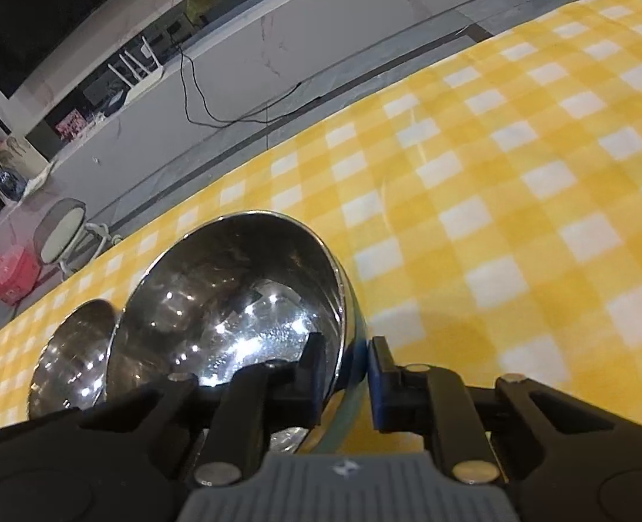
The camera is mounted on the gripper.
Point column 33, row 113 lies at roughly 1597 millimeters from the camera.
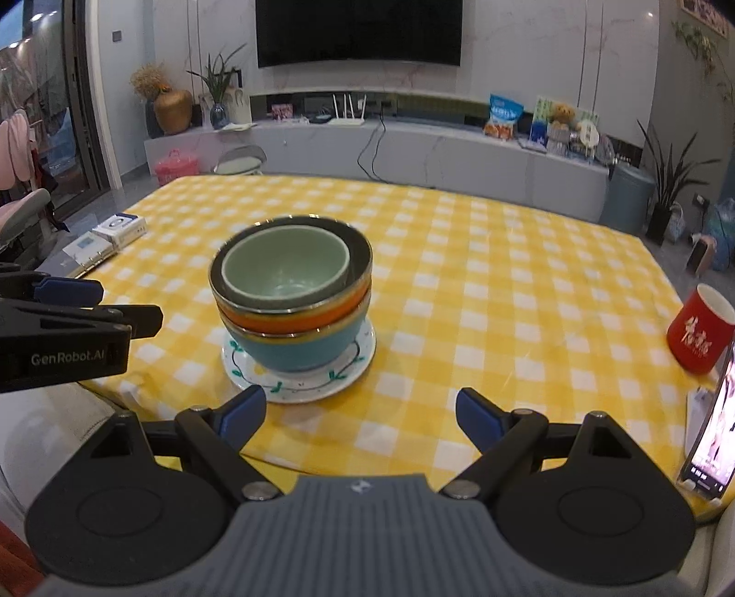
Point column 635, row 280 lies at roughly 421 millimeters from the camera.
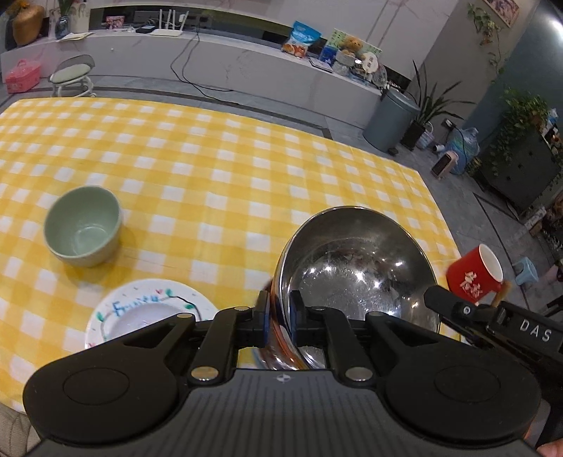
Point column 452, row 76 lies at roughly 1431 millimeters from the camera.
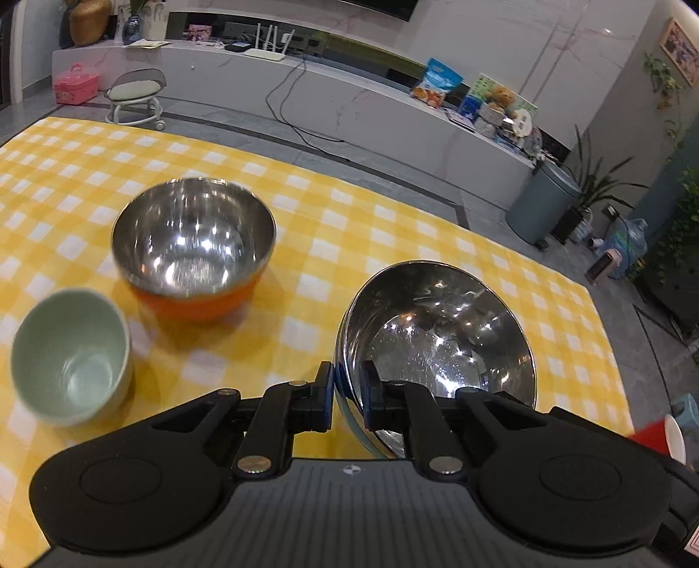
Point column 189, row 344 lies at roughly 221 millimeters from the camera.
